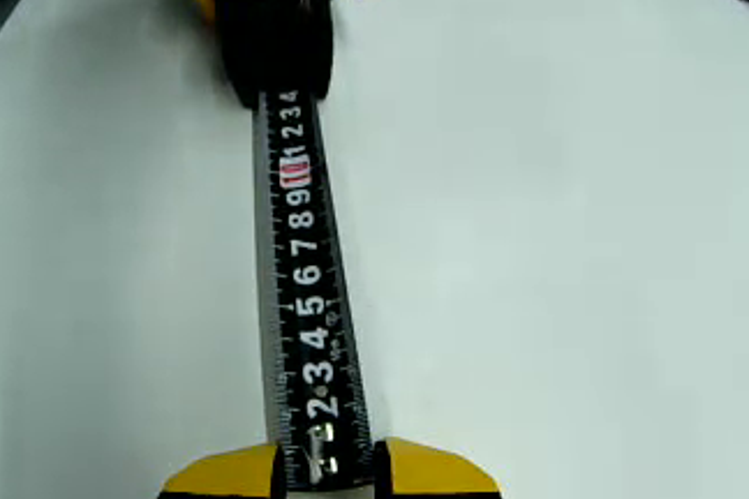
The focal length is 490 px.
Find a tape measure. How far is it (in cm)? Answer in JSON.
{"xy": [322, 433], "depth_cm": 11.7}
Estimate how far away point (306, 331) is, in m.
0.14
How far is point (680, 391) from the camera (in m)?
0.13
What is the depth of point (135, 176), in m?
0.19
